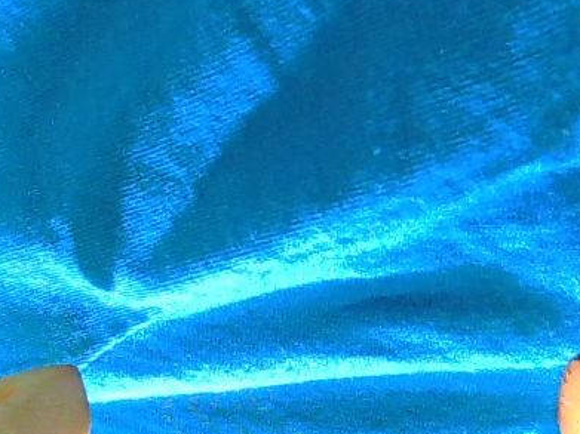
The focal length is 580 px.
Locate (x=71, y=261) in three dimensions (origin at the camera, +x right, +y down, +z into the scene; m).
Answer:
(-0.033, 0.007, 0.091)

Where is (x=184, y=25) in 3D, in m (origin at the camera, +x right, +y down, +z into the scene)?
(-0.013, -0.023, 0.069)

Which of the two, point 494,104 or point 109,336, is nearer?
point 494,104

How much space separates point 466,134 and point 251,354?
5.4cm

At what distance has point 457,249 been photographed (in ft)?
0.256

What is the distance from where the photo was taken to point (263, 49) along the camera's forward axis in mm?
68

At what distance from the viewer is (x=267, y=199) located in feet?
0.253

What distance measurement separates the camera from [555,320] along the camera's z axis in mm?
82

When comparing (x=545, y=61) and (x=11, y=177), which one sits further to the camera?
(x=11, y=177)

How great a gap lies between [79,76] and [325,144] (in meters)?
0.034

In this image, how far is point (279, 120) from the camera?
0.235 ft

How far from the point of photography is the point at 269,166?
0.075m

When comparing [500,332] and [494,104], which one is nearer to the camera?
[494,104]

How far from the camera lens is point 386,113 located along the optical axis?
68mm

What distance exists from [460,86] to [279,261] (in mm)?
34

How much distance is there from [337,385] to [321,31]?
0.060m

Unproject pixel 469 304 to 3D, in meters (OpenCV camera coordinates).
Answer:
(0.026, 0.013, 0.084)

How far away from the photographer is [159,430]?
0.116m

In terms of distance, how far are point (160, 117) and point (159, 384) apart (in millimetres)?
53

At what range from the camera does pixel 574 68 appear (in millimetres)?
60

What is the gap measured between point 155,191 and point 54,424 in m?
0.037
